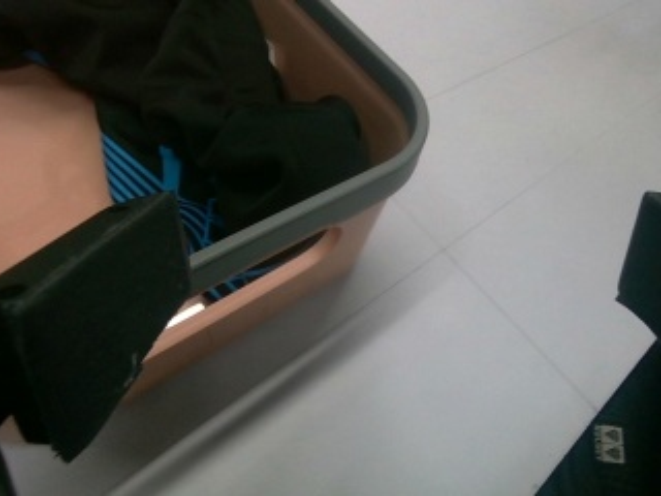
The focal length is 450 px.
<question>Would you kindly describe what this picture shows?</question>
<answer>A peach-coloured plastic basket with a grey rim holds dark fabric and blue striped material on a pale tiled floor, with dark gripper fingers at the edges.</answer>
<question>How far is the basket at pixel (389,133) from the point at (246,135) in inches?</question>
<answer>I'd say 2.2 inches.</answer>
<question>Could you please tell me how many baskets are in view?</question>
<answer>There is one basket in view.</answer>
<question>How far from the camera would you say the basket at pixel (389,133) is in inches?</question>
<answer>It's roughly 7.1 inches from the lens.</answer>
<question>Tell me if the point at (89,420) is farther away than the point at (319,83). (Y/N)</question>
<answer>N</answer>
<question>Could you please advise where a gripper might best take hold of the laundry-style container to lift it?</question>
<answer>By its rim or handle opening</answer>
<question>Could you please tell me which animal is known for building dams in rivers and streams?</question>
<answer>Beavers are known for building dams in rivers and streams.</answer>
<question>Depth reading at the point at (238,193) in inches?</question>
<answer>6.9 inches, roughly.</answer>
